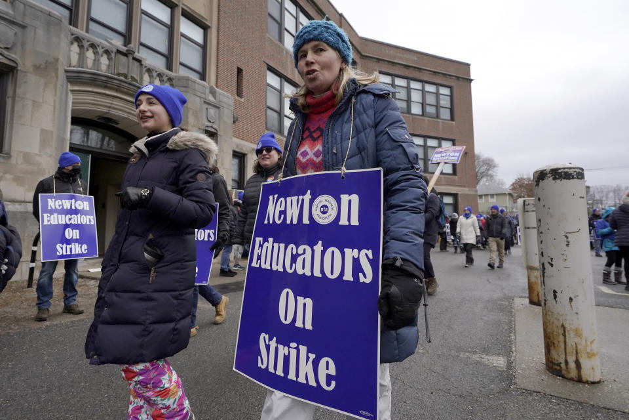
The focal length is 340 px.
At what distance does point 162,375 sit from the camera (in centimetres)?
168

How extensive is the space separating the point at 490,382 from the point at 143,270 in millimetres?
2617

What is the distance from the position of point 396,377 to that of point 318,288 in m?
1.80

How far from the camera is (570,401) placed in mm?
2301

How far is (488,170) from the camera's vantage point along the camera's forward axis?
224 feet

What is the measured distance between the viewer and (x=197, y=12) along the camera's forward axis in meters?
10.9

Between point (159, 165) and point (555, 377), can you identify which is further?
point (555, 377)

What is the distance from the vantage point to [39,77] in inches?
263

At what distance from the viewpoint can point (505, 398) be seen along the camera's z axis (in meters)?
2.38

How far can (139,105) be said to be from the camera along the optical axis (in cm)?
192

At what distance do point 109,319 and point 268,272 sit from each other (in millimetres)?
785

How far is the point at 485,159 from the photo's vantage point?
68438 mm

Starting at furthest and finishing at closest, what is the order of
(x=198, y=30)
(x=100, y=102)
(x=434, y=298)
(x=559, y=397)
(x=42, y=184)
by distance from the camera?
1. (x=198, y=30)
2. (x=100, y=102)
3. (x=434, y=298)
4. (x=42, y=184)
5. (x=559, y=397)

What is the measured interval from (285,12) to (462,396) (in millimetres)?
16133

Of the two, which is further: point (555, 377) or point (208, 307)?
point (208, 307)

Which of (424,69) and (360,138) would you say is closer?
(360,138)

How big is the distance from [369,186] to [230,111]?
10.7m

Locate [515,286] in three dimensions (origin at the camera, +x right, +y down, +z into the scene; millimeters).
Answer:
(4023, 1524, 6723)

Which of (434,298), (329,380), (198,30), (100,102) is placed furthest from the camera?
(198,30)

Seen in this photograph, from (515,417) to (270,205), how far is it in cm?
205

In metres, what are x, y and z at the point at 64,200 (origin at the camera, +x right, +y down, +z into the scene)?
(-3.36, -0.13, 4.52)

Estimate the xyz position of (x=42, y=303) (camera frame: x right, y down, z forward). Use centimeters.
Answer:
(-338, 116, 418)

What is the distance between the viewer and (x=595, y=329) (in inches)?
102
